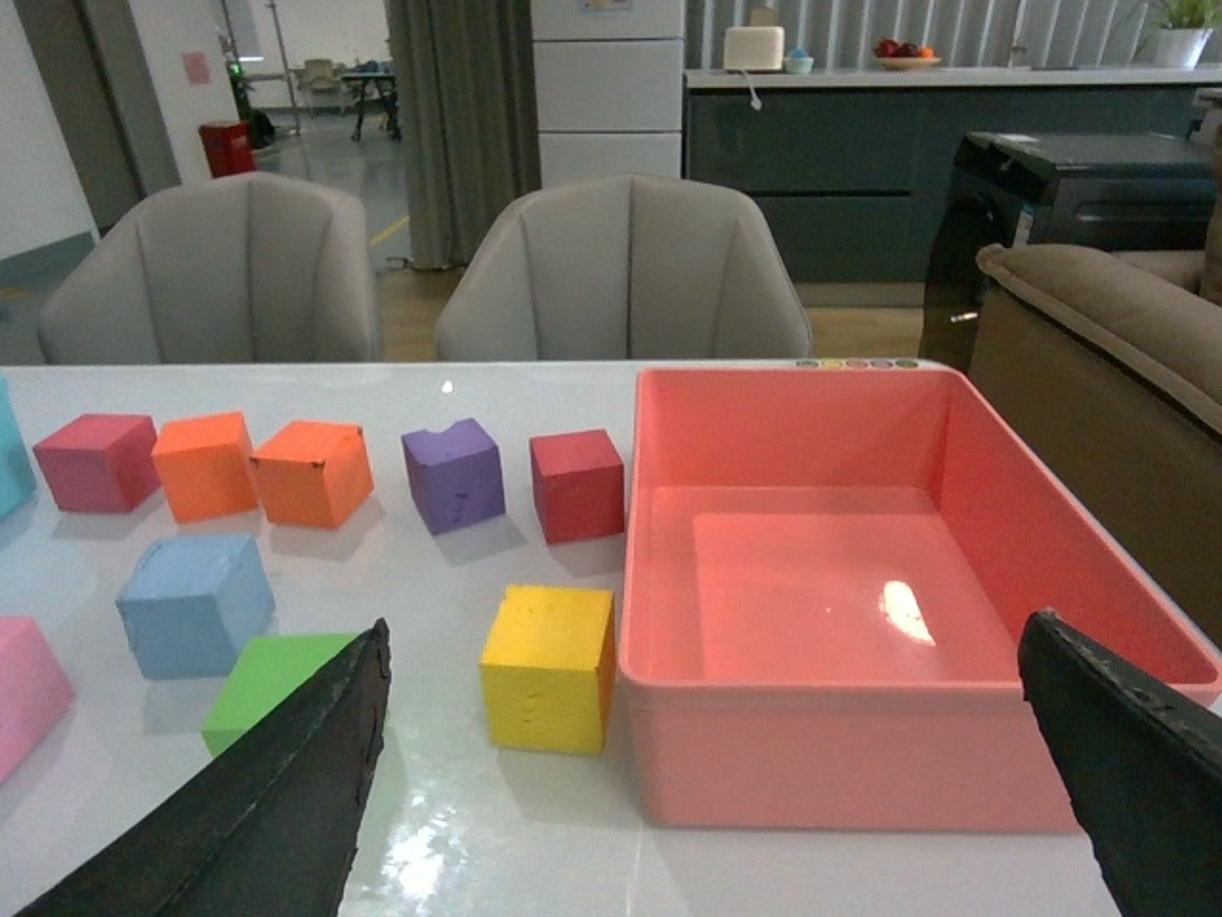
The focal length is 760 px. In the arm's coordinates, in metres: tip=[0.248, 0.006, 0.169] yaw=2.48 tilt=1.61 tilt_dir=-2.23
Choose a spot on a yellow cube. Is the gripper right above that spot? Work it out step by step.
Yellow cube: pixel (550, 667)
Going straight down, the gripper lands: below the image
Error right in the image ≈ -0.045 m
Error up in the image ≈ 0.204 m
Image right, in the arm's axes = (cos(yaw), sin(yaw)) = (cos(2.48), sin(2.48)) = (-0.789, 0.614)
Image up, in the arm's axes = (-sin(yaw), cos(yaw)) = (-0.614, -0.789)
Move = error right · image right + error up · image up = -0.045 · (-0.789, 0.614) + 0.204 · (-0.614, -0.789) = (-0.090, -0.189) m
Target = tip + move = (0.248, 0.006) + (-0.090, -0.189) = (0.158, -0.183) m
Distance to move = √((-0.090)² + (-0.189)²) = 0.209 m
Lined up (within 0.02 m)? 0.209 ≥ 0.02, so no
